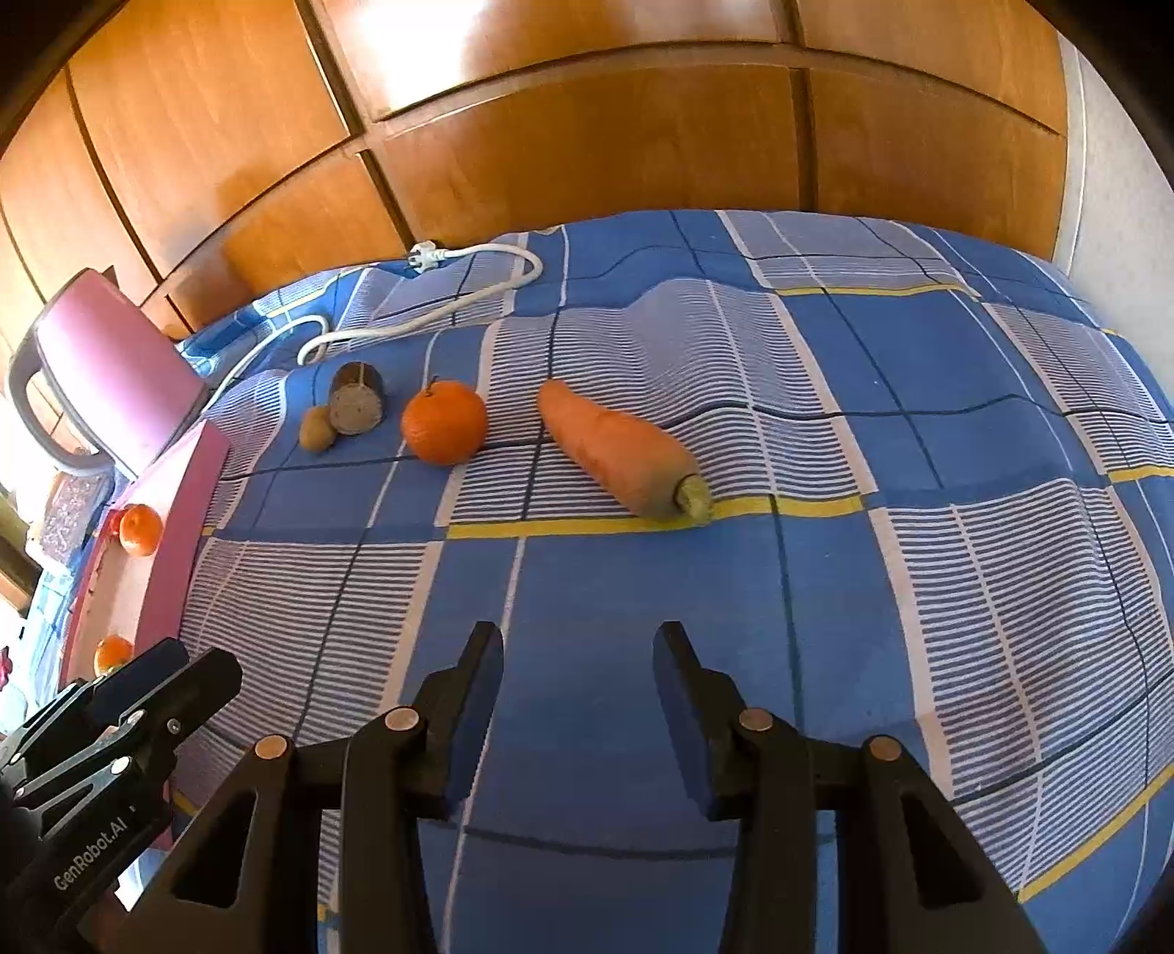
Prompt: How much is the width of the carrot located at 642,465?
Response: 2.8 cm

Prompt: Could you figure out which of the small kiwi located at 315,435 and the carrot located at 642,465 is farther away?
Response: The small kiwi

